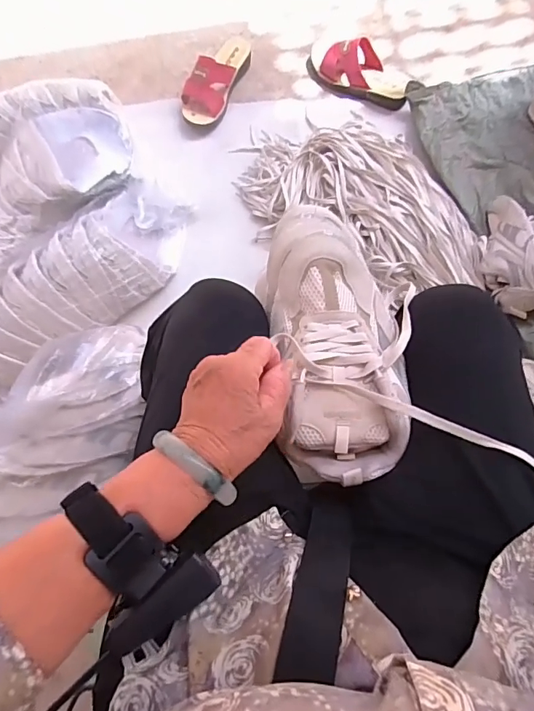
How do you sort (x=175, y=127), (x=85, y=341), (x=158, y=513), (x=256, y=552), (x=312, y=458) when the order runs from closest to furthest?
(x=158, y=513)
(x=256, y=552)
(x=312, y=458)
(x=85, y=341)
(x=175, y=127)

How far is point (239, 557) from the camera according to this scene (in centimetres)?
33.3

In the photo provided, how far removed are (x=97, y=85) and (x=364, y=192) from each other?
50.2cm

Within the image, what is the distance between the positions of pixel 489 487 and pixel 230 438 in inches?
8.38

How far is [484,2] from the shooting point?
3.520 ft

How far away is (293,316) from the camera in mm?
415

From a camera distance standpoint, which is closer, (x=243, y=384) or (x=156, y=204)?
(x=243, y=384)

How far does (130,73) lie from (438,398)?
3.176 feet

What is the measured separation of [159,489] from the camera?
26.9 centimetres

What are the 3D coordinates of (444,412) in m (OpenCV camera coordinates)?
(0.192, 0.062, 0.497)

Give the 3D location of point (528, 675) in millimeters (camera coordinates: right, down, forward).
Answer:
(148, 181, 258)

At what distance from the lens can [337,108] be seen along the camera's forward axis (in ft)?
3.152

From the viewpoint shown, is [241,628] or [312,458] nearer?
[241,628]

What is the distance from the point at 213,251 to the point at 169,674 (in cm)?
72.4

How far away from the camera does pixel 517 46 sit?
1021 mm

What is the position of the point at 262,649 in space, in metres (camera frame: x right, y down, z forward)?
(-0.002, 0.166, 0.258)

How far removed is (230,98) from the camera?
3.181ft

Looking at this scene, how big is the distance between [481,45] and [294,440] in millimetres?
1104

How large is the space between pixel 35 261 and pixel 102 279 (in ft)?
0.337

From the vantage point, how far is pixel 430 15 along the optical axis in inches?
41.48

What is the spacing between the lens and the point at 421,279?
79.3cm

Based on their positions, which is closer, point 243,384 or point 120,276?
point 243,384

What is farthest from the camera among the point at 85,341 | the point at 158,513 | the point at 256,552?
the point at 85,341
